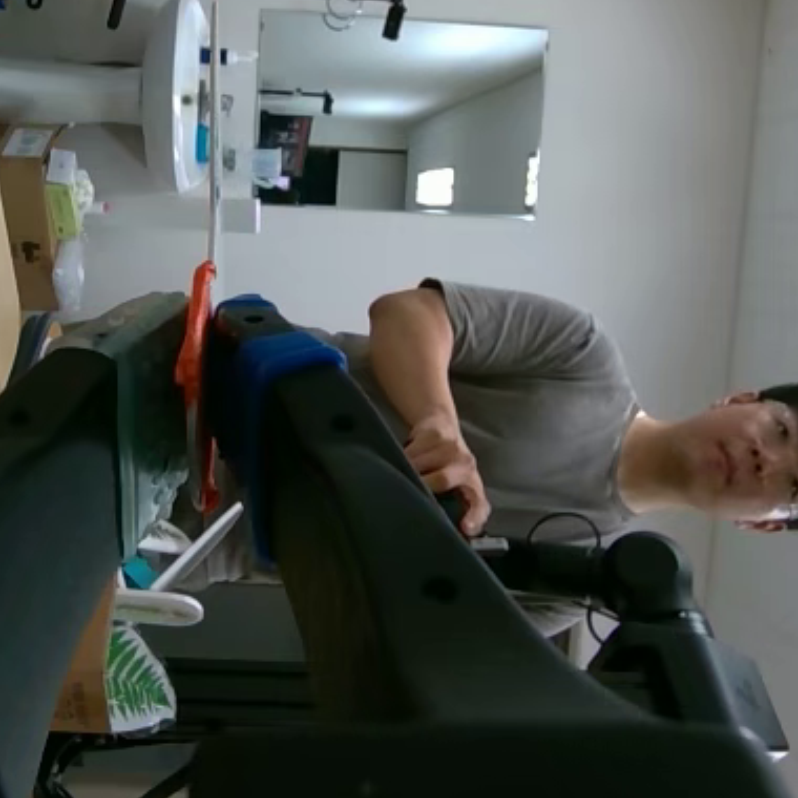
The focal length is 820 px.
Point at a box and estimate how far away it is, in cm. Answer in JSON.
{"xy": [19, 145], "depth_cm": 209.4}
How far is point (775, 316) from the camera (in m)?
2.387
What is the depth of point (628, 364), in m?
2.607
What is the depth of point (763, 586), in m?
2.409
